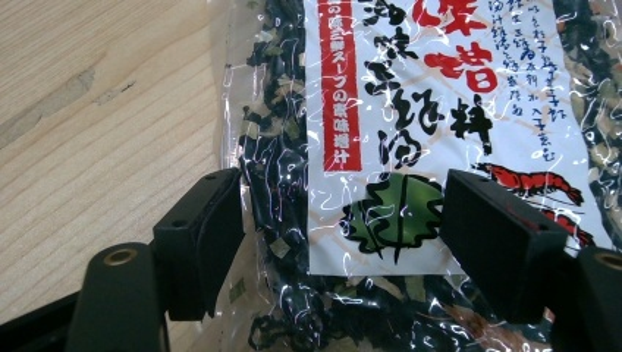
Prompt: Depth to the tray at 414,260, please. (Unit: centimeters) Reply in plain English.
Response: I can't spot any tray.

Prompt: Depth estimate for the spot at pixel 539,217, please. (Unit: centimeters) Reply in plain English.
Response: The camera sees the spot at pixel 539,217 at a depth of 6.7cm.

Prompt: For this image, determine the depth of the bag at 410,147. (Unit: centimeters) Reply in plain English.
Response: The camera is separated from the bag at 410,147 by 11.2cm.

